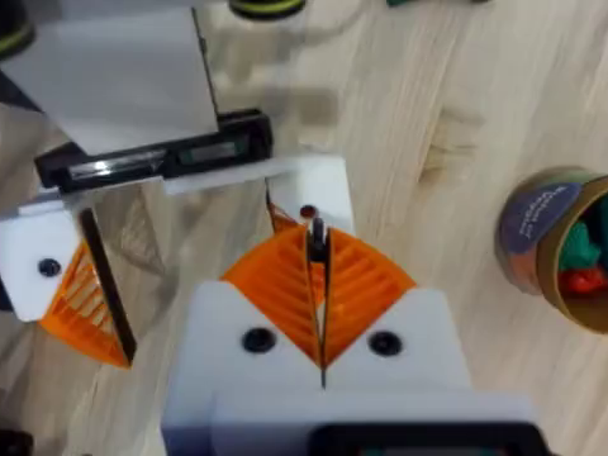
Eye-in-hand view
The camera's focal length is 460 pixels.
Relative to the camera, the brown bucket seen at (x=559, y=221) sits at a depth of 371 millimetres.
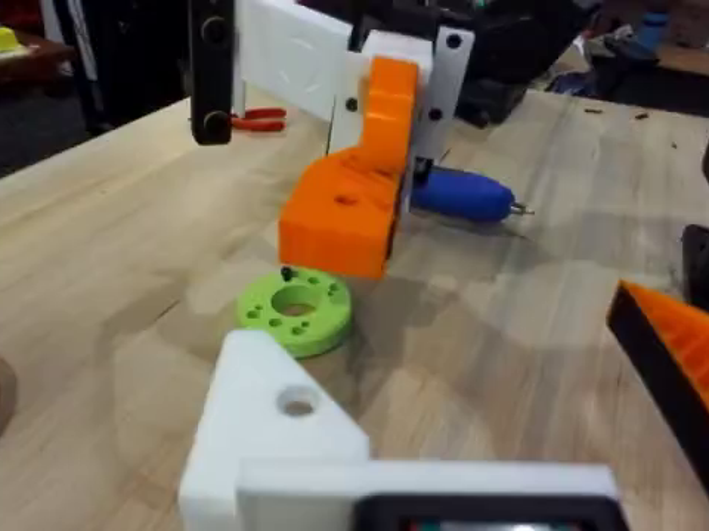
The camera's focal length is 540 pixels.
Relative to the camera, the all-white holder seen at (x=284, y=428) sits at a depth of 126 millimetres.
